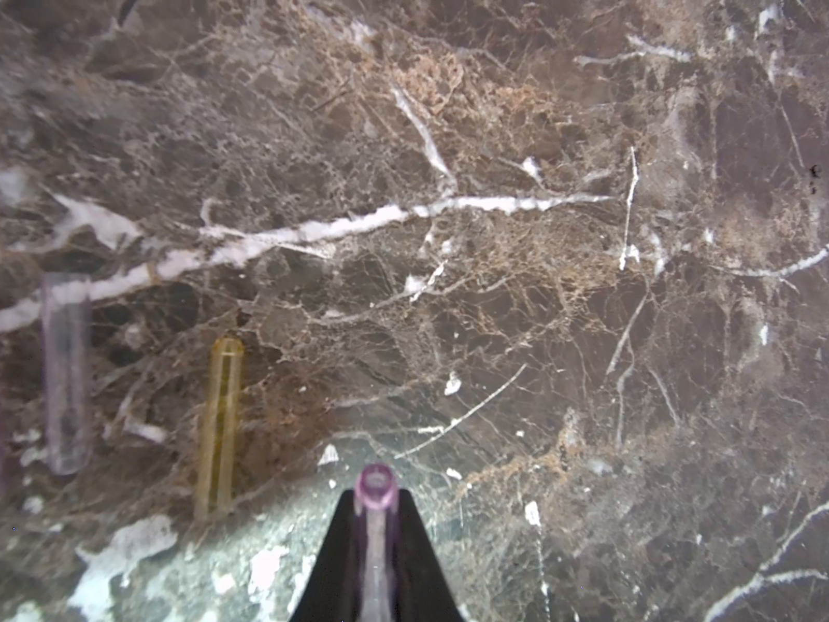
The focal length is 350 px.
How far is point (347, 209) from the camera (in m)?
0.119
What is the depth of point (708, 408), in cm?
19.1
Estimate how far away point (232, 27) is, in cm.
10.6
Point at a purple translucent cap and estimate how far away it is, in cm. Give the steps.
Pixel: (377, 491)
Opposite edges: (355, 487), (398, 487)
Span in the image = 398 - 355 = 43 px
True span ≈ 1.1 cm
Distance = focal length · true span / span in the image = 350 · 1.1 / 43 = 9.0 cm
